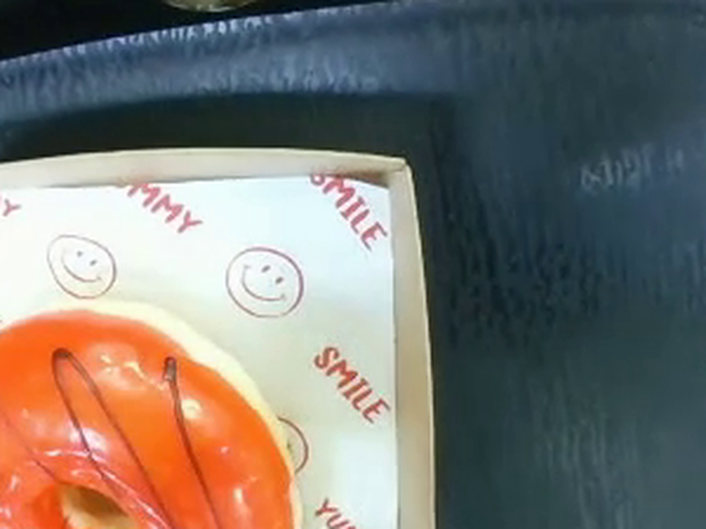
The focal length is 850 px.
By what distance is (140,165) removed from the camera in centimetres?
17.6

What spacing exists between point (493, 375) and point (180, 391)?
7.4cm

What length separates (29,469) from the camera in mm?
176

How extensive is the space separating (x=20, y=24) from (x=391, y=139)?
8.4 centimetres

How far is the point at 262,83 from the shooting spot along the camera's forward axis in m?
0.181

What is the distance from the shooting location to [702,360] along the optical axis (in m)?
0.192

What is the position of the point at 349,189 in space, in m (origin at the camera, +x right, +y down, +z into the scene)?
(-0.001, -0.015, 0.174)

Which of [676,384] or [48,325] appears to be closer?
[48,325]

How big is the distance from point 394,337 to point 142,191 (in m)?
0.063

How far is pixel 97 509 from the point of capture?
186 mm

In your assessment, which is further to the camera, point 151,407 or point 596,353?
point 596,353

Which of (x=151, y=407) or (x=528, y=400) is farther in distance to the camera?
(x=528, y=400)

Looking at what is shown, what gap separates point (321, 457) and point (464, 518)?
1.79 inches

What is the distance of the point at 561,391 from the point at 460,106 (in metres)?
0.072

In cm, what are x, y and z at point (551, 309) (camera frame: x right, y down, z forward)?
(4.6, 1.0, 19.2)

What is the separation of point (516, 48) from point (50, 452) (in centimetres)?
13.2

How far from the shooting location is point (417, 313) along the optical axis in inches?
6.96

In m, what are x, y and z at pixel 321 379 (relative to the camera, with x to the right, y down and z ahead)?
(-0.007, 0.026, 0.189)

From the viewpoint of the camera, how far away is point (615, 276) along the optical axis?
18.8 cm

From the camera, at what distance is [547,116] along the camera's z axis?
17.8 centimetres

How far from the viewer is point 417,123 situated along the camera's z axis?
0.595ft
